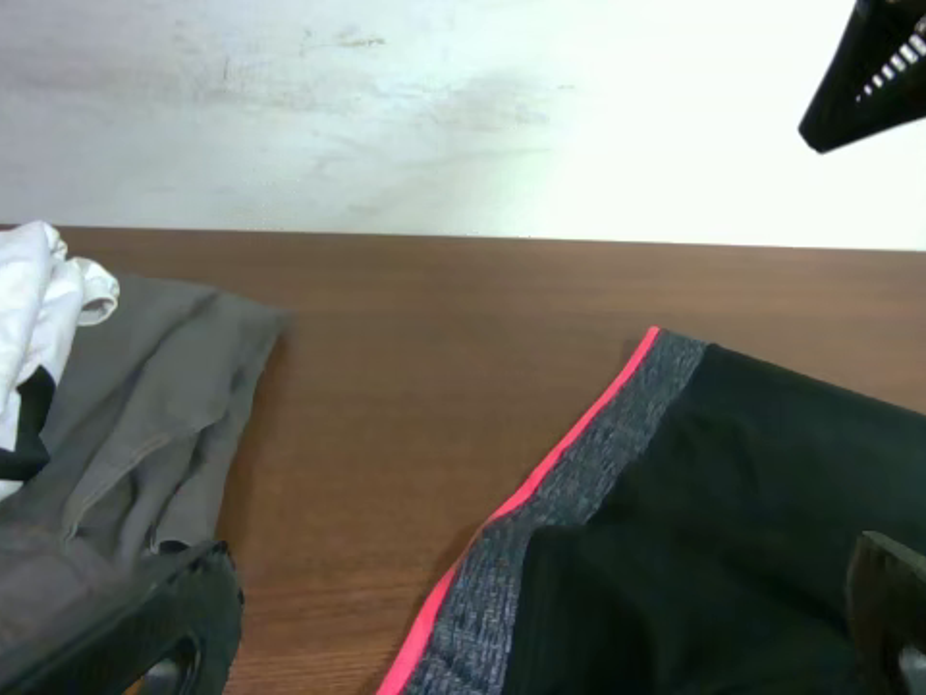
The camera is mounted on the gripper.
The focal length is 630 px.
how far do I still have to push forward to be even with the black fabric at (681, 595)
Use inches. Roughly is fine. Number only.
6
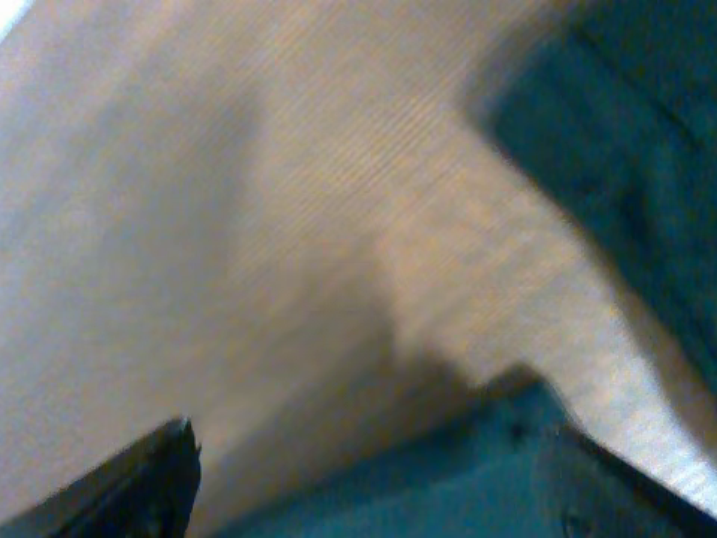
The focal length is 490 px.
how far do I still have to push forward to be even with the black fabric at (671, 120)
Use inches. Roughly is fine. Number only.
3
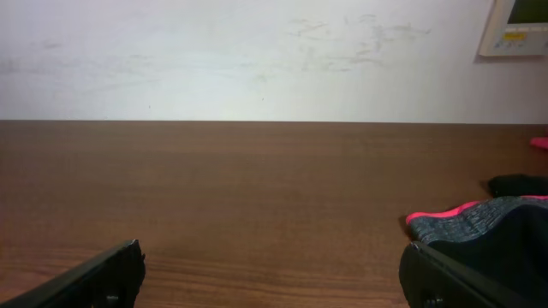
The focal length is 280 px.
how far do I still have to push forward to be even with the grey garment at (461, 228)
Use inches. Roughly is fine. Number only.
7
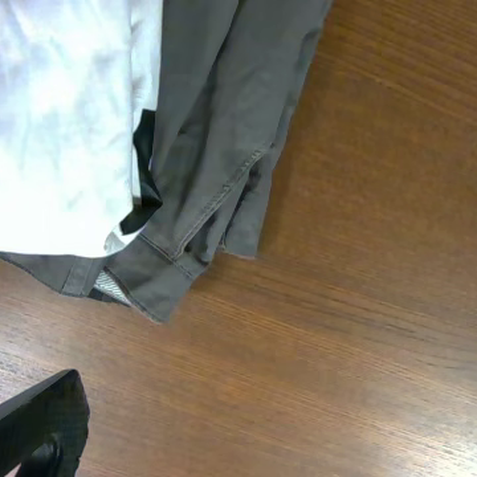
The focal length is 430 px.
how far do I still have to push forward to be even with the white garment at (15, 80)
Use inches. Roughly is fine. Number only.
6
